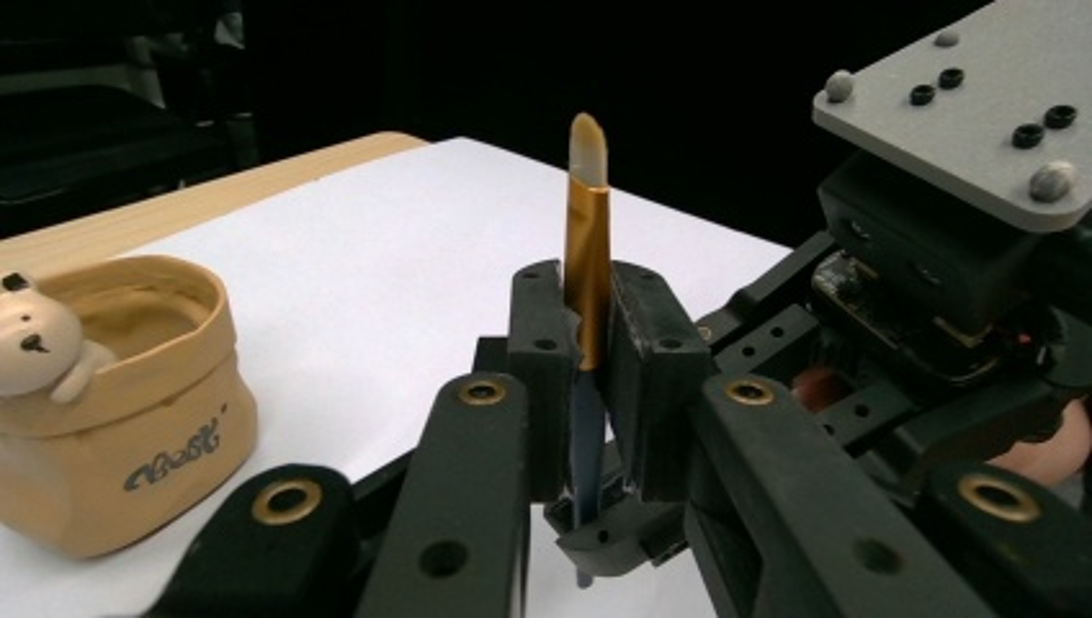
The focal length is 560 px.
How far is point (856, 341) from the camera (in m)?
0.153
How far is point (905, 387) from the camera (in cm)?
14.0
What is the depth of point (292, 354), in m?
0.293
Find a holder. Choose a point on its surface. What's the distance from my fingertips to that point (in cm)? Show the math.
Where the fingertips would meet: at (595, 319), depth ≈ 11.2 cm
Holder: at (117, 413), depth ≈ 17.2 cm
Ahead = object depth - fingertip depth = 17.2 - 11.2 = 6.0 cm
Right of the fingertips ≈ -14.3 cm
Down from the fingertips ≈ 3.0 cm
Straight-line distance = sqrt(ahead^2 + right^2 + down^2) = sqrt(6.0^2 + (-14.3)^2 + 3.0^2) = 15.8 cm
